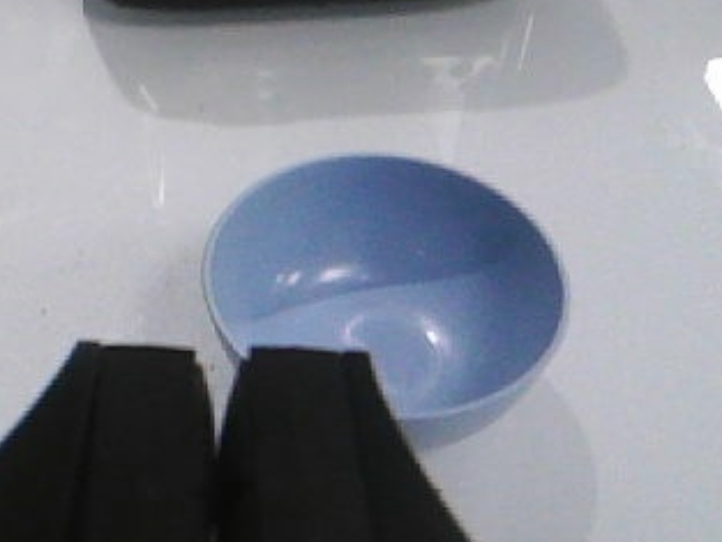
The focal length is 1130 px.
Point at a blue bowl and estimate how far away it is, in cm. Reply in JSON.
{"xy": [397, 259], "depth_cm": 47.9}
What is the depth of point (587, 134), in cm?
56.2
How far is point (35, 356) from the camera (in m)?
0.465
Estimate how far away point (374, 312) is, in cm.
47.1
